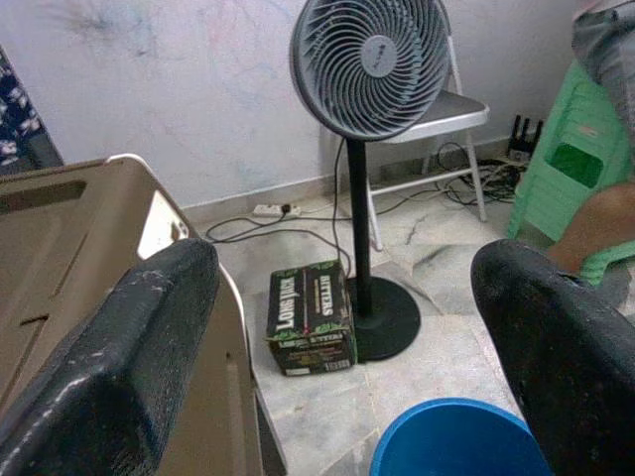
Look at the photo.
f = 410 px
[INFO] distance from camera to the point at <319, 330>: 0.87 metres
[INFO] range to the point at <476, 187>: 1.34 metres
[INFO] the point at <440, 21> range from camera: 0.62 metres
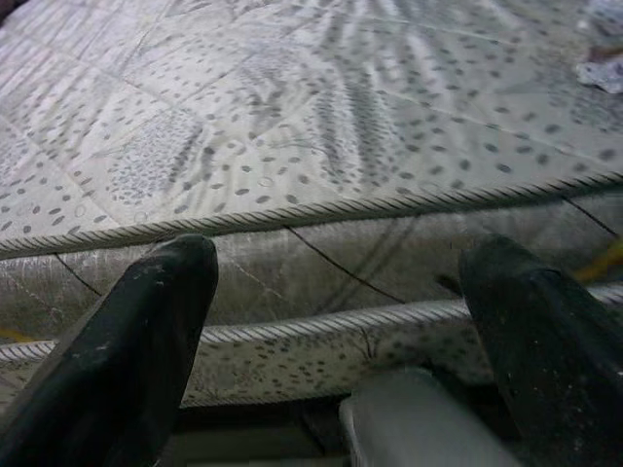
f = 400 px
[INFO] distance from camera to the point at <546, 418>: 0.07 metres
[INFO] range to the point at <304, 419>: 0.38 metres
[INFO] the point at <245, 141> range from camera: 0.28 metres
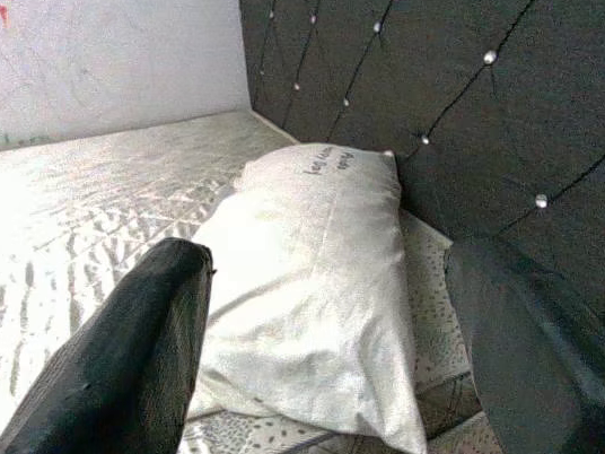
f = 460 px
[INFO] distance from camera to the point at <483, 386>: 0.09 metres
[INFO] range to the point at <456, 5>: 0.70 metres
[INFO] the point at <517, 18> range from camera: 0.61 metres
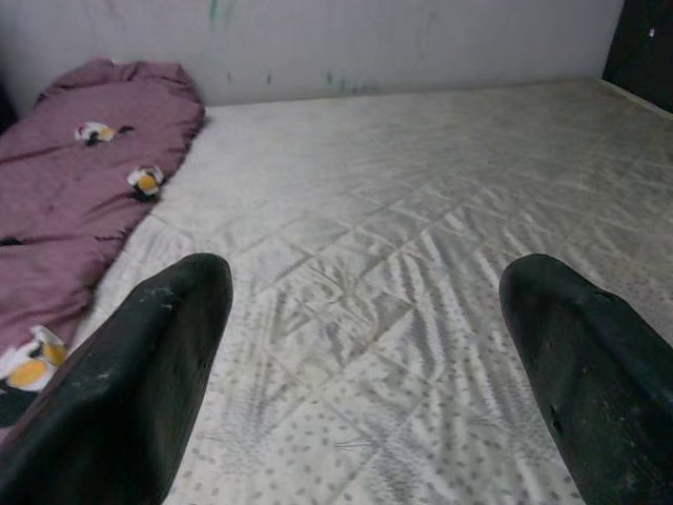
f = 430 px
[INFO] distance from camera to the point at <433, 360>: 0.50 metres
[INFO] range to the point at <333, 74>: 1.24 metres
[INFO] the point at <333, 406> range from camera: 0.47 metres
